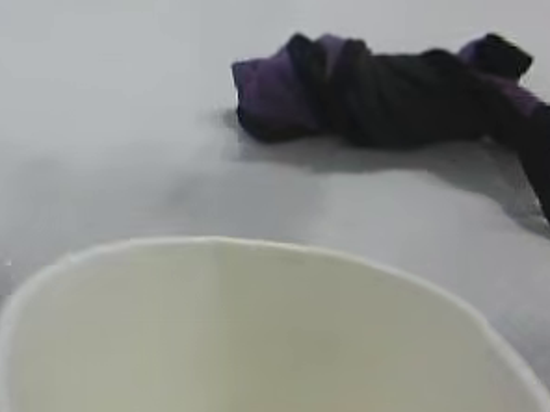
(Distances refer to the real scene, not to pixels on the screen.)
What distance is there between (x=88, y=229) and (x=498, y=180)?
141 mm

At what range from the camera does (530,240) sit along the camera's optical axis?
0.30 m

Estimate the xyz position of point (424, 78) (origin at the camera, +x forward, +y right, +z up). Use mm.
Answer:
(314, 49, 42)

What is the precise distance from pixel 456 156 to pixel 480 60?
0.121 feet

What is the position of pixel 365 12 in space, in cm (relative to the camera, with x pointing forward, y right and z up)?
(43.7, 4.1, 8.8)

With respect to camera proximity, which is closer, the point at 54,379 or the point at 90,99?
the point at 54,379

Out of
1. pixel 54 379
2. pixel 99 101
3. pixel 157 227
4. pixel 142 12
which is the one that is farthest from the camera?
pixel 142 12

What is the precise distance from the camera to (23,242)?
13.06 inches

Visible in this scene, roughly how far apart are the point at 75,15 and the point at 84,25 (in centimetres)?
1.5

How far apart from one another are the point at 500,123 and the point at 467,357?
20.1 cm

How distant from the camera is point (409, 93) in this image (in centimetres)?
31.6

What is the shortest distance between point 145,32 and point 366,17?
10.3 centimetres

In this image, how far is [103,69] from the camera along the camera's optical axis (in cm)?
42.3

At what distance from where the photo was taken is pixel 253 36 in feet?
1.41

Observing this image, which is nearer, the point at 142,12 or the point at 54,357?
the point at 54,357

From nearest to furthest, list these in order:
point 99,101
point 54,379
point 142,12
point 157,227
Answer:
point 54,379 → point 157,227 → point 99,101 → point 142,12

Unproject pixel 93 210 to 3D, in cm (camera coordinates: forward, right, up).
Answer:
(34.2, -6.5, -0.2)

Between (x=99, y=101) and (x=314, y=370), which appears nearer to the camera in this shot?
(x=314, y=370)

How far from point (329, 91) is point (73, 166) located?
0.11m

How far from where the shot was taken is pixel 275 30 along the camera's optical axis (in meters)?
0.43

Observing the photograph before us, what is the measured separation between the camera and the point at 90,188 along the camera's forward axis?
352 millimetres

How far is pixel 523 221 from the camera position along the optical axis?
0.31 meters

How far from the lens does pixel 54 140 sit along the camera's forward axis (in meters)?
0.38
